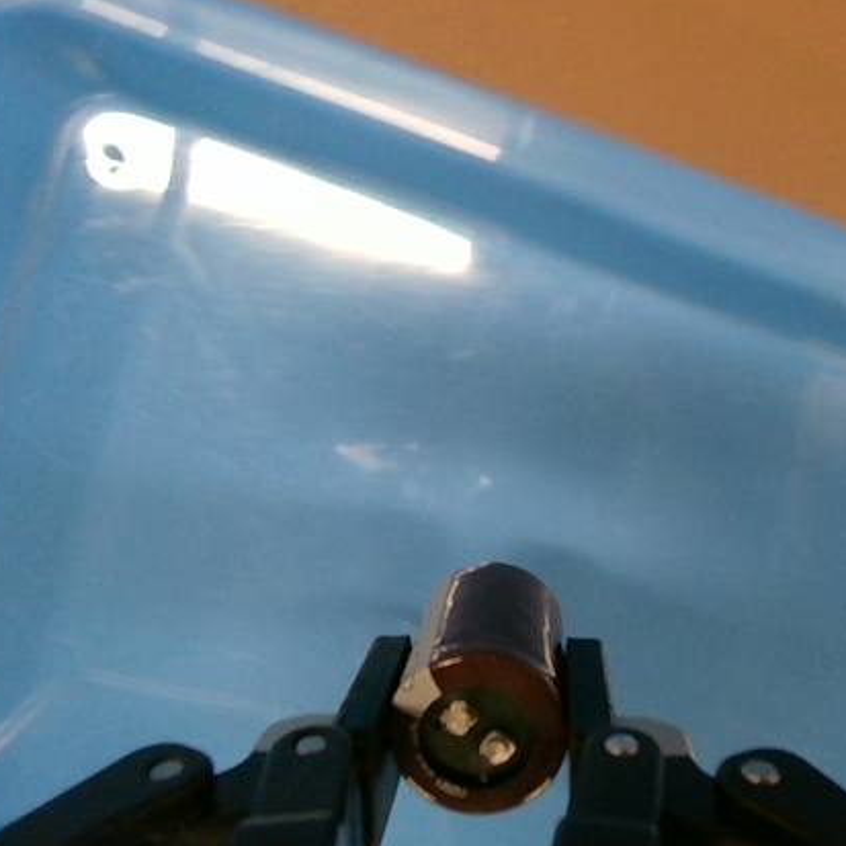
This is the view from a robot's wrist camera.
Input: Which is at a greater distance from the camera, the capacitor near (482, 689) or the blue tray near (490, 386)? Format: JSON
Output: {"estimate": "blue tray"}
Input: What's the real length of the capacitor near (482, 689), longest dimension (cm)? Format: JSON
Output: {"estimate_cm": 4.6}
Input: how wide the capacitor near (482, 689) is (cm)? Format: JSON
Output: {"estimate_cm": 2.7}
Input: Quick check: how far is the blue tray near (490, 386) from the capacitor near (482, 689) (cm)? Format: JSON
Output: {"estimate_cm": 8.8}
